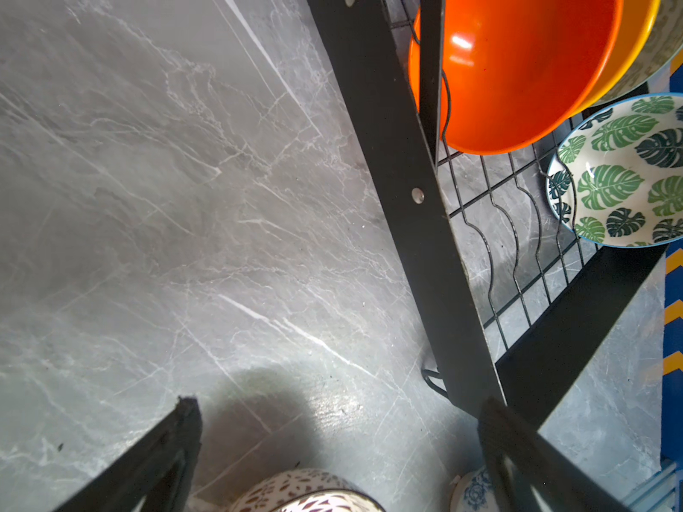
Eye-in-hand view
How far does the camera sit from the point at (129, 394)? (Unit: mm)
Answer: 148 millimetres
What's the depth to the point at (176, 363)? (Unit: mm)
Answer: 157 millimetres
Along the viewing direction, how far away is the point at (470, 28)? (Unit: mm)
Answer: 186 millimetres
